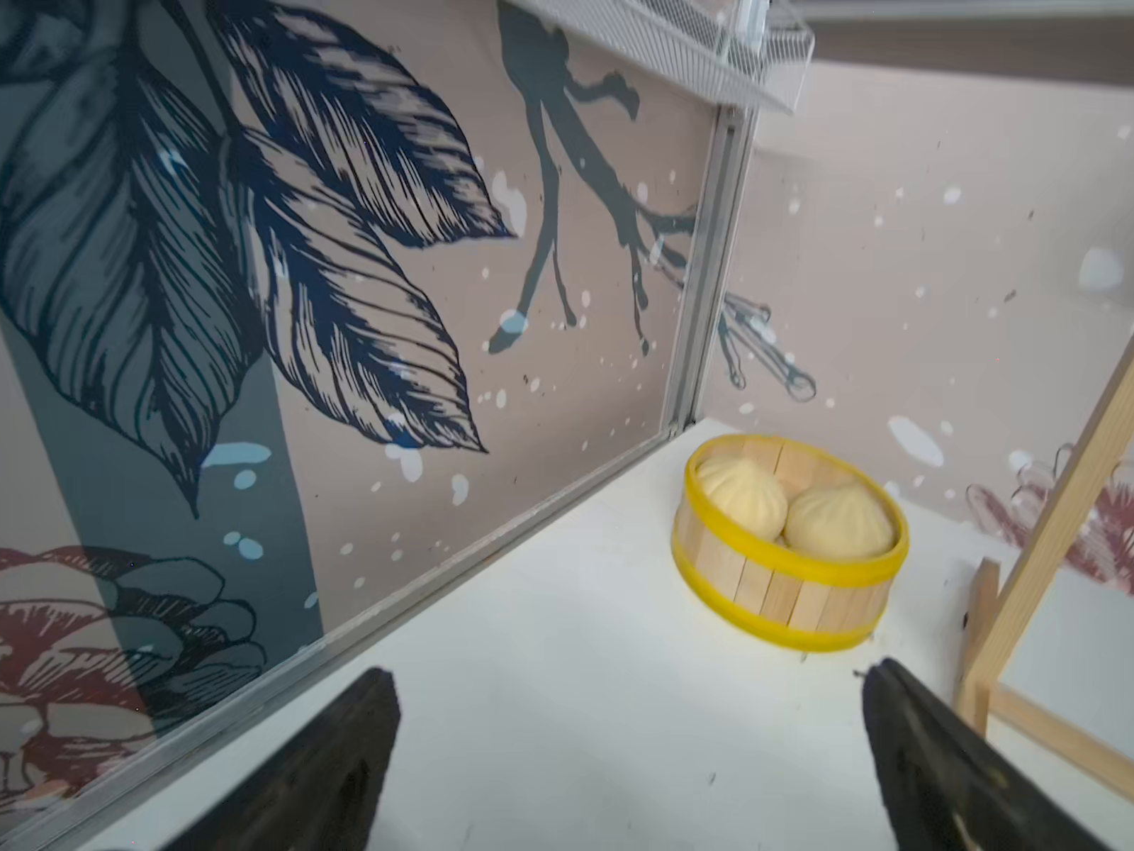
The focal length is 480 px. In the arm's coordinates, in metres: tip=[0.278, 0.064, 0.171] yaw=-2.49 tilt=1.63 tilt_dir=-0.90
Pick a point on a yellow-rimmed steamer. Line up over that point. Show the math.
Yellow-rimmed steamer: pixel (811, 604)
Where the gripper would land: below the image
Offset right in the image ≈ 0.141 m
Offset up in the image ≈ 0.164 m
Image right, in the arm's axes = (cos(yaw), sin(yaw)) = (cos(-2.49), sin(-2.49)) = (-0.795, -0.606)
Image up, in the arm's axes = (-sin(yaw), cos(yaw)) = (0.606, -0.795)
Move = offset right × image right + offset up × image up = 0.141 × (-0.795, -0.606) + 0.164 × (0.606, -0.795) = (-0.013, -0.216) m
Target = tip + move = (0.278, 0.064) + (-0.013, -0.216) = (0.265, -0.152) m
Distance to move = √((-0.013)² + (-0.216)²) = 0.216 m
Lined up before the move (within 0.02 m)? 0.216 ≥ 0.02, so no
